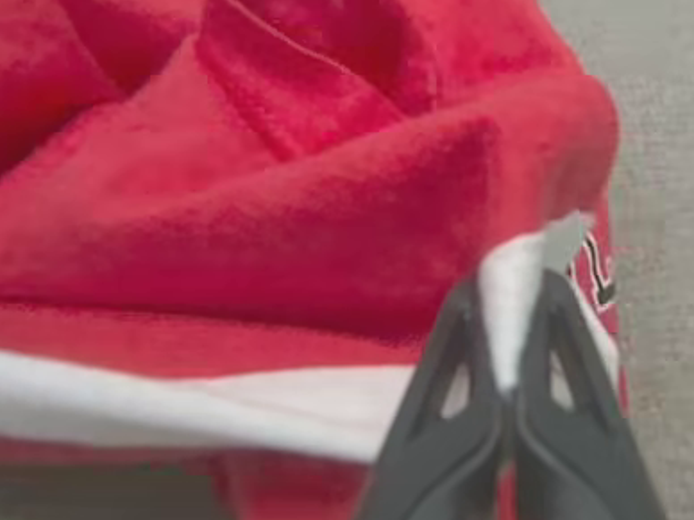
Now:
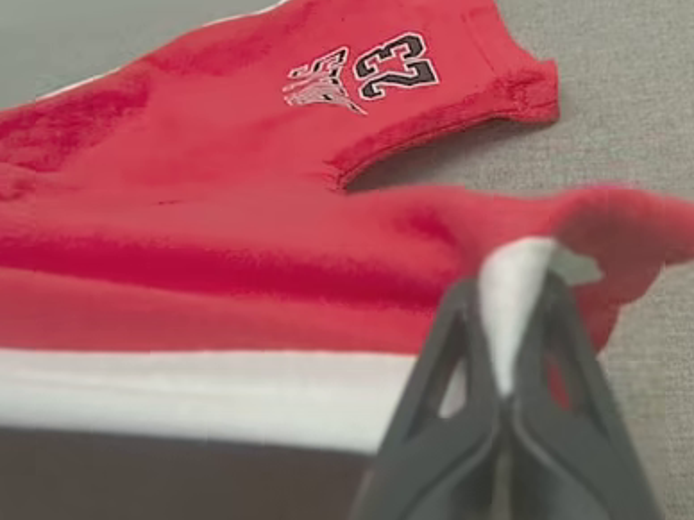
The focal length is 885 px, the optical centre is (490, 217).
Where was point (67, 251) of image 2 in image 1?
moved
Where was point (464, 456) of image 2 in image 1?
on the gripper
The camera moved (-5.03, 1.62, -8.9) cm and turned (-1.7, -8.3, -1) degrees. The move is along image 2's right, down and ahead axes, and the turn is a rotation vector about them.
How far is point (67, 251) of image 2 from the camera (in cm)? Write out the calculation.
Match in image 1: it moved, so can't triangulate
Depth ≈ 13.3 cm
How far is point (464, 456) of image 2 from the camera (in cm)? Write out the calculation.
Match in image 1: it moves with the camera, so can't triangulate
Depth ≈ 7.4 cm
